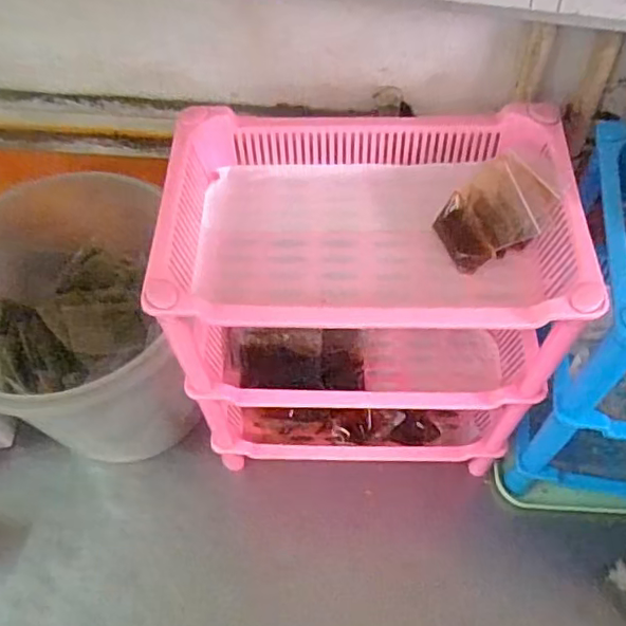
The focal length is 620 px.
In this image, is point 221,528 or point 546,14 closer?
point 546,14

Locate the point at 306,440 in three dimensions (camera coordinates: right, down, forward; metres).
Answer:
(-0.008, 0.143, 0.697)

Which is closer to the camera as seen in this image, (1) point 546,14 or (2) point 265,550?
(1) point 546,14

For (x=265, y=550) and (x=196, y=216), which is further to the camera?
(x=265, y=550)

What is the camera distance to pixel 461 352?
603 millimetres

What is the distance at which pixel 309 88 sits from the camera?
0.593 m

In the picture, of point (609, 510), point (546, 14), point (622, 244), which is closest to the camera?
point (622, 244)

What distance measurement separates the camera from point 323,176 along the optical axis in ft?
1.753

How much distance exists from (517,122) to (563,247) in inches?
4.68

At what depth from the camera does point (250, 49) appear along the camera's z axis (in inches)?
22.19

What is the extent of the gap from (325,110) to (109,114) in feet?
0.713

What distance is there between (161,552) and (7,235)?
0.374 metres

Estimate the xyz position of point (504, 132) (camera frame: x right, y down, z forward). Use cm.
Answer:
(15.7, -14.7, 50.7)

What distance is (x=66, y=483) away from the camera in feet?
2.262

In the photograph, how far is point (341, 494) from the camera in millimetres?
680

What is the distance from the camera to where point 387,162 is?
537mm

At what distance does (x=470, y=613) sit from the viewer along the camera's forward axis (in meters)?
0.631

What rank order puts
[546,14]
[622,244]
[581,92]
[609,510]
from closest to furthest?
[622,244]
[546,14]
[581,92]
[609,510]

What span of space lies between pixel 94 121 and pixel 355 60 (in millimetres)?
273

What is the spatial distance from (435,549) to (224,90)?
518mm

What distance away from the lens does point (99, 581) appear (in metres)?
0.643

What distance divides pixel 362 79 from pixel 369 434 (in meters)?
0.365

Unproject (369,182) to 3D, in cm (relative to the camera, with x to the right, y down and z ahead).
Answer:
(4.8, -11.1, 52.8)
